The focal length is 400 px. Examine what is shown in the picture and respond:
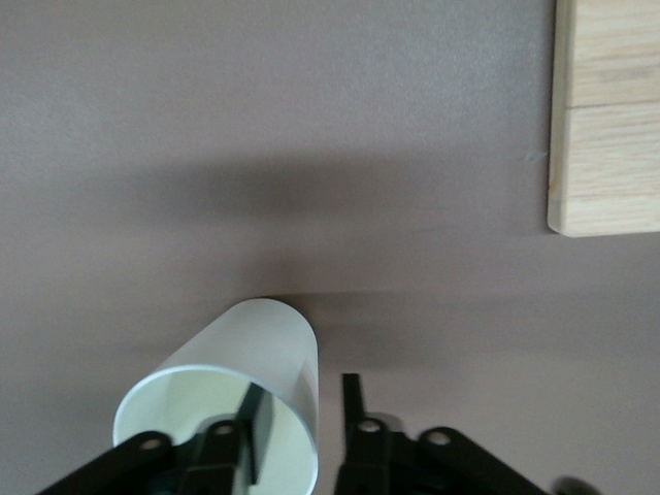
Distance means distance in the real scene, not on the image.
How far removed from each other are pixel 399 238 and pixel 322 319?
5.9cm

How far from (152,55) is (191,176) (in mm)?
56

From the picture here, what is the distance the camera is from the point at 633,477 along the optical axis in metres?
0.222

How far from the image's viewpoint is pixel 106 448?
0.809 feet

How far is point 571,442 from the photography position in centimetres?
21.9

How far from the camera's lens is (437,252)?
0.637ft

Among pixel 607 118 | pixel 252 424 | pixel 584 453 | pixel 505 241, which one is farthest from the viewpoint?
pixel 584 453

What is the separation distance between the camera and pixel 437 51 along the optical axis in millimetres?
169

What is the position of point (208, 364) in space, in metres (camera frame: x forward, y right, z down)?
(0.137, -0.043, 0.040)

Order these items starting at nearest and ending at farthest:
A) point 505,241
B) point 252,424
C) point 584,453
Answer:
1. point 252,424
2. point 505,241
3. point 584,453

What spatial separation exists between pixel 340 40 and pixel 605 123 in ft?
0.378

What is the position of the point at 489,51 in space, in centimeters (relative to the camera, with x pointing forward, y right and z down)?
(16.8, 6.6, -8.4)

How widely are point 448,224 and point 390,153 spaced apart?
0.143 ft

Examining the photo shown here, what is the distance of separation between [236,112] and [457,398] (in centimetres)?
18.6

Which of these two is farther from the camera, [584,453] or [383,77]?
[584,453]

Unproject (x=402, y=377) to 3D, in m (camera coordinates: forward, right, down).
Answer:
(0.216, 0.038, 0.070)

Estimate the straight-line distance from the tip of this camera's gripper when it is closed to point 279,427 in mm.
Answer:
27

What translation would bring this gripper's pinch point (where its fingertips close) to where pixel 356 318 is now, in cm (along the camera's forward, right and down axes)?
(4.4, 2.3, -2.4)

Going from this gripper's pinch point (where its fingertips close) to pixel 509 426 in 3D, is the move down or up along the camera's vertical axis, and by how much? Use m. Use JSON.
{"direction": "down", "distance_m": 0.038}

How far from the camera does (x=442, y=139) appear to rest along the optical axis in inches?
7.06

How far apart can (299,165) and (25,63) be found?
5.35 inches

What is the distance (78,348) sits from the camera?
0.745 ft

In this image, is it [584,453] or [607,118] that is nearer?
[607,118]

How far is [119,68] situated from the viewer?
7.15 inches

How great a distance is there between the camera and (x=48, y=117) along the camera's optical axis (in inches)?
7.50

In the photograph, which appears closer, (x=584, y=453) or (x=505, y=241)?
(x=505, y=241)

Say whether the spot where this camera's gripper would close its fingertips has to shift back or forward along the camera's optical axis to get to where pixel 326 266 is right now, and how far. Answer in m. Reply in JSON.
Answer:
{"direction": "forward", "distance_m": 0.037}
